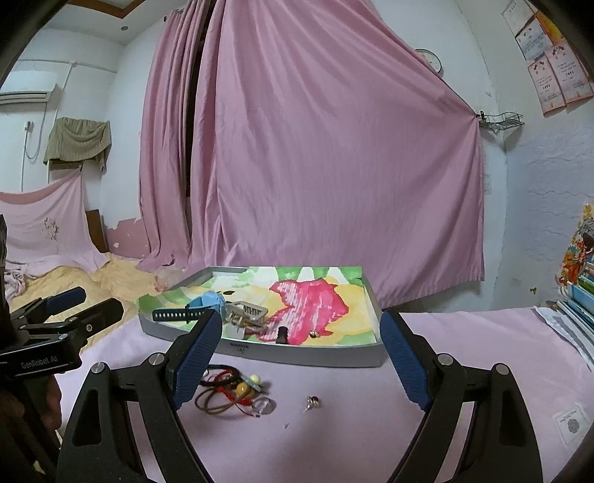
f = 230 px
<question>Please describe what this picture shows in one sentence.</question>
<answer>A black gripper with dark blue pads is positioned over a surface covered in lilac cloth, on which small accessories lie in and in front of a grey tray with a colourful base, in a room with a large pink curtain.</answer>
<question>Which is farther out, the grey tray seen at (304, 353) or the small black clip seen at (283, 334)?</question>
<answer>The small black clip is the more distant one.</answer>
<question>Report the depth value at pixel (230, 250). Give it in cm. Roughly is fine.</question>
<answer>Around 104 cm.</answer>
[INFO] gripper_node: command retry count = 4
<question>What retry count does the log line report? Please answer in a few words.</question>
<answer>4 retries</answer>
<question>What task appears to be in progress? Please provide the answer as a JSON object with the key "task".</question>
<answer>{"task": "sorting small accessories into a tray"}</answer>
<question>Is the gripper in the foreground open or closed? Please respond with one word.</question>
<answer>Open</answer>
